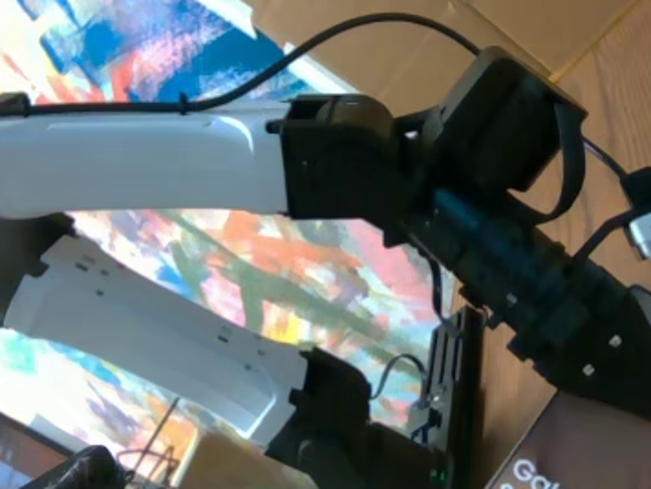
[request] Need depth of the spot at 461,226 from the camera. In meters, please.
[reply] About 0.333 m.
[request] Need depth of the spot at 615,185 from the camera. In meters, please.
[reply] About 0.520 m.
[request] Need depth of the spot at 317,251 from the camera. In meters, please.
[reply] About 1.137 m.
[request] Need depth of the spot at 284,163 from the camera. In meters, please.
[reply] About 0.333 m.
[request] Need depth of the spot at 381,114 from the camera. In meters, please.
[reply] About 0.355 m.
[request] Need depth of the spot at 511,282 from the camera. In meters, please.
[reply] About 0.322 m.
